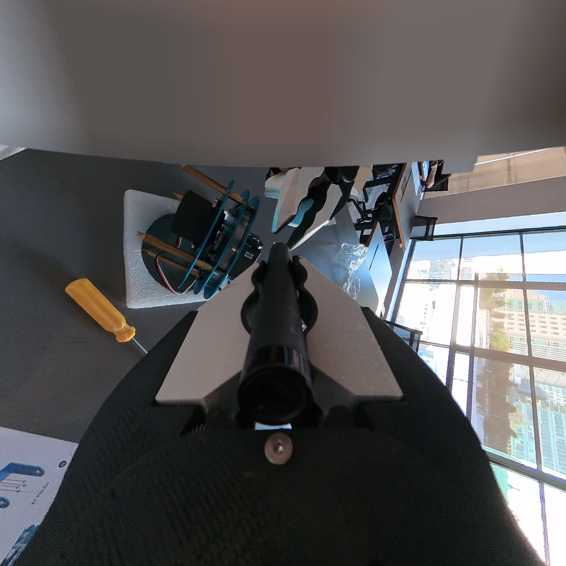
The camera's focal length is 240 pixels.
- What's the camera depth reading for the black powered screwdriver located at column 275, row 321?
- 6.5 cm
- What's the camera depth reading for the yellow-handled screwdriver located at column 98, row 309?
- 20.9 cm
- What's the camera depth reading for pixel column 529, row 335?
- 303.9 cm
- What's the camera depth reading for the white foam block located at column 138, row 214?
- 23.4 cm
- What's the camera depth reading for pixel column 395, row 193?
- 243.0 cm
